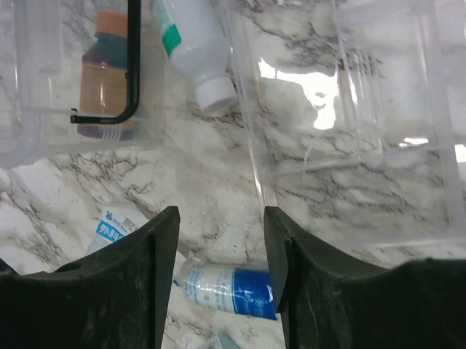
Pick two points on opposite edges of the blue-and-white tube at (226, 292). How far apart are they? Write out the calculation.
True size ≈ 3.4 cm
Edge pixels: (223, 310), (231, 266)
Size in pixels = √((231 - 223)² + (310 - 266)²) = 45 px
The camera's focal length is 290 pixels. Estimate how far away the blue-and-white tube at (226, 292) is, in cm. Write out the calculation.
Distance from the camera = focal length · true size / size in pixels = 290 · 3.4 / 45 = 21.9 cm
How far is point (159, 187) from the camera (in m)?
0.267
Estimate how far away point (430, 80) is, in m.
0.180
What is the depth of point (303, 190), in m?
0.218
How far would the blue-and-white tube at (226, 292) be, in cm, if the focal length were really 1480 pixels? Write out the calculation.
Distance from the camera = focal length · true size / size in pixels = 1480 · 3.4 / 45 = 111.8 cm
